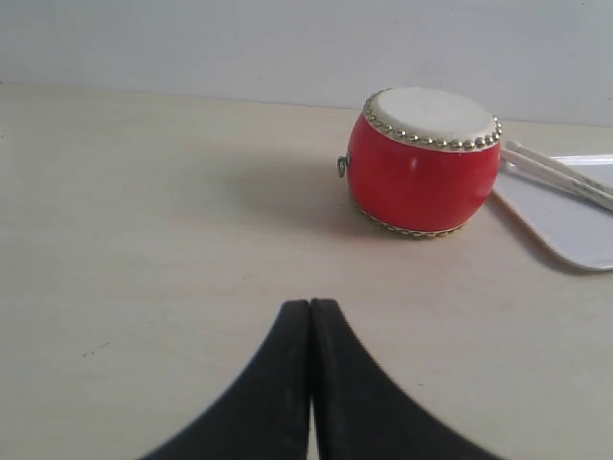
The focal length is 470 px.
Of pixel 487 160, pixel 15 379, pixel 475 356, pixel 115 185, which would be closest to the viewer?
pixel 15 379

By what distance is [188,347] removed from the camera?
319mm

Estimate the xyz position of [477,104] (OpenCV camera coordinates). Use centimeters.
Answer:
(15.9, -9.5, 43.6)

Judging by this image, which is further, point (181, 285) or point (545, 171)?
point (545, 171)

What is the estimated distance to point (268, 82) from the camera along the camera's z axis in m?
0.653

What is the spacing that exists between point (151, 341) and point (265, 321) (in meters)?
0.079

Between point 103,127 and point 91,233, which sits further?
point 103,127

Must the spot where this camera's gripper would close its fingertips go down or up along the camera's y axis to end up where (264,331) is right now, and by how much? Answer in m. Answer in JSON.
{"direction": "down", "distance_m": 0.055}

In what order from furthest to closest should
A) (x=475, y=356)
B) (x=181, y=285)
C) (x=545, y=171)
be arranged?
(x=545, y=171), (x=181, y=285), (x=475, y=356)

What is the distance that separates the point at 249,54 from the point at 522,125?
1.305ft

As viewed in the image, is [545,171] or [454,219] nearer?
[454,219]

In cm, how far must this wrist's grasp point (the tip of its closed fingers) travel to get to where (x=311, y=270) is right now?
27.1

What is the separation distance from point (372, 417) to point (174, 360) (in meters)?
0.268

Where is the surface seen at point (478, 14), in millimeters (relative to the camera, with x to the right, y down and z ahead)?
(220, -245, 601)

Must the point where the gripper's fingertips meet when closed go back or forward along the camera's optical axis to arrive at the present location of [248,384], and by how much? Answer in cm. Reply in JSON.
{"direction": "back", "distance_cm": 4.1}

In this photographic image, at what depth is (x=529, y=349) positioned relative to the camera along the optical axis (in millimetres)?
344

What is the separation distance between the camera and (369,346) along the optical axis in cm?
33.2

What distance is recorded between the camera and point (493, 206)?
1.621 ft

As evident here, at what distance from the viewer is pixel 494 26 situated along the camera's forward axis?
609mm

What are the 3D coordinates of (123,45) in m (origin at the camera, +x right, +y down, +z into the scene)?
(-0.236, -0.212, 0.619)

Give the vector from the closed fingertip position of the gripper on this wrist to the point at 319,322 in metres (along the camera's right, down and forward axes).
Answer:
(0.002, -0.007, -0.018)

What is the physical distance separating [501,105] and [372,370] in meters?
0.675

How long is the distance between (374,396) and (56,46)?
26.80 inches

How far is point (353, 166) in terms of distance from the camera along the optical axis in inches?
17.10

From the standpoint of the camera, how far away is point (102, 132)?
551 mm

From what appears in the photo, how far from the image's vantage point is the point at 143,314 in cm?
33.7

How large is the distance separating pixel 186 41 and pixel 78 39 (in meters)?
0.138
